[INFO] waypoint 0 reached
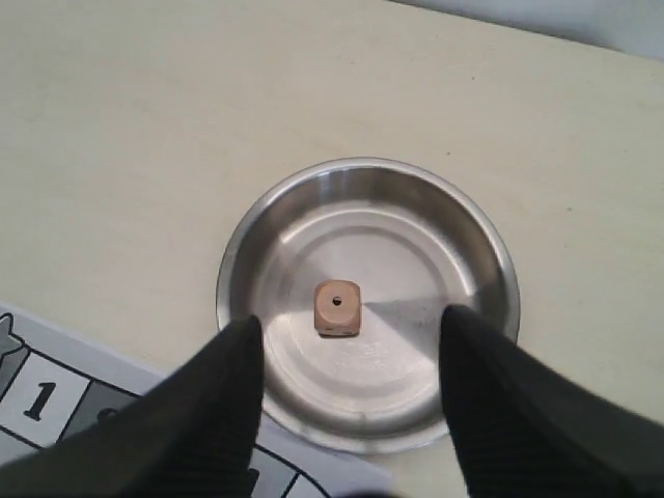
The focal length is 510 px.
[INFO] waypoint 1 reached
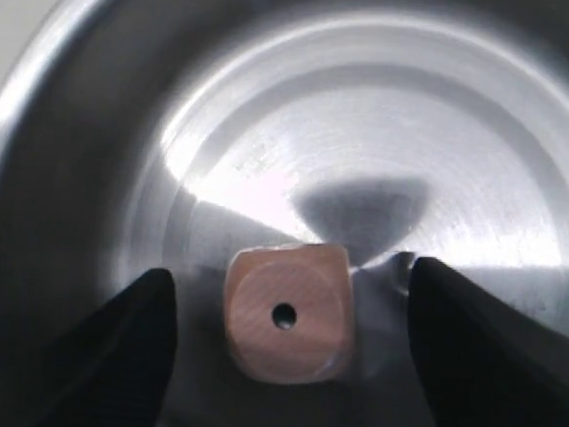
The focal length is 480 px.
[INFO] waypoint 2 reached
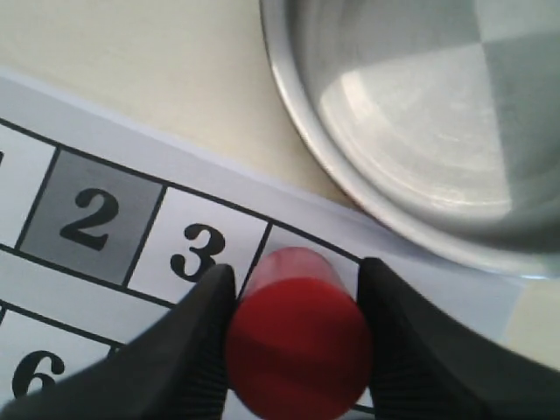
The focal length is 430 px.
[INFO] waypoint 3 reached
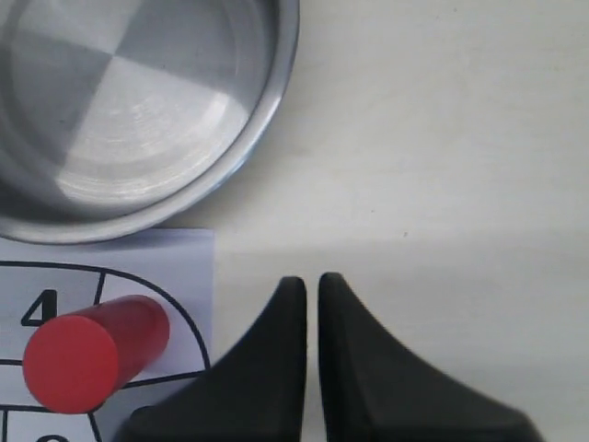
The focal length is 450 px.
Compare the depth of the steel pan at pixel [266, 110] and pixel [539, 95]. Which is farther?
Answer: Pixel [539, 95]
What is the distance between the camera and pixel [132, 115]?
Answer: Roughly 21.7 cm
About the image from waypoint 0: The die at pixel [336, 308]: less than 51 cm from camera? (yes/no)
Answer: Yes
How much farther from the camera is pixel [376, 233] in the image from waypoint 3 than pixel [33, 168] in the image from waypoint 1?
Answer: 9.9 cm
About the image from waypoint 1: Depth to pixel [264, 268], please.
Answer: Roughly 10.5 cm
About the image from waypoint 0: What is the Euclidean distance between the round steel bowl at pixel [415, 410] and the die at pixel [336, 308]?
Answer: Roughly 7.8 cm
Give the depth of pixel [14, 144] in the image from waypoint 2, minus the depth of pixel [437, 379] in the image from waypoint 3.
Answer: 11.0 cm
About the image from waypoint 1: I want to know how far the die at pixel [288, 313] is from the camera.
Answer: Roughly 10.5 cm
